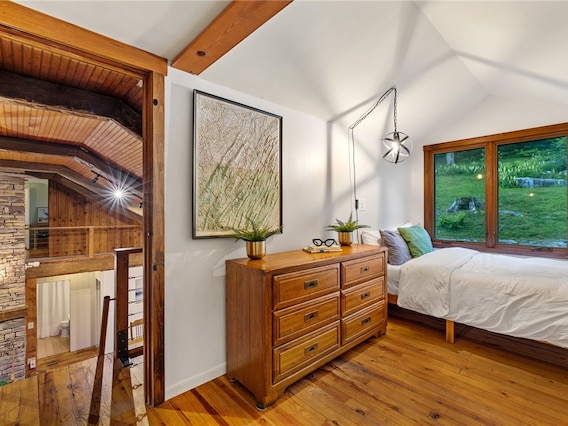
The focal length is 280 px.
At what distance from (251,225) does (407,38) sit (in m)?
1.98

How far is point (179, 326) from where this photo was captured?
1910mm

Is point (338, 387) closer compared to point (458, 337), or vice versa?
point (338, 387)

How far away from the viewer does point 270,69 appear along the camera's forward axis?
6.86 ft

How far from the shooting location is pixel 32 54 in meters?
1.86

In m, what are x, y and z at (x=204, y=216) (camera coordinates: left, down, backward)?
(0.55, 0.03, -2.00)

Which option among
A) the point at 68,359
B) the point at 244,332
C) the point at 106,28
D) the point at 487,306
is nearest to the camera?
the point at 106,28

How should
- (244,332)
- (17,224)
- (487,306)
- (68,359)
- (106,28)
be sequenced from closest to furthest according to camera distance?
(106,28)
(244,332)
(487,306)
(17,224)
(68,359)

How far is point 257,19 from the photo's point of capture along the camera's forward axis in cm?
139

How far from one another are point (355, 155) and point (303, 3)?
1.87 meters

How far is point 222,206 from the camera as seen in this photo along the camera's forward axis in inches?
82.5

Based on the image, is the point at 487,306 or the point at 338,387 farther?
the point at 487,306

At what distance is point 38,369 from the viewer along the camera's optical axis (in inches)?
240

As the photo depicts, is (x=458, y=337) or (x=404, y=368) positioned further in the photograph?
(x=458, y=337)

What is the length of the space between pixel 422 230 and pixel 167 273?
10.4 ft

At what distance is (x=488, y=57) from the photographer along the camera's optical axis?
2.55 metres

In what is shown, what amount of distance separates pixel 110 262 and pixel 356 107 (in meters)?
6.21

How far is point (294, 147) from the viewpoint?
8.56 ft

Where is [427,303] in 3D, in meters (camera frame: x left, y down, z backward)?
(-1.37, 0.86, -2.64)

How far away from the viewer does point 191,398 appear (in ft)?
6.09

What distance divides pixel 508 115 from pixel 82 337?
371 inches

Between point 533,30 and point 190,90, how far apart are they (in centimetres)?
247

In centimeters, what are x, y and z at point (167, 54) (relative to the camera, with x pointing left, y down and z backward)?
(72, -99, -180)
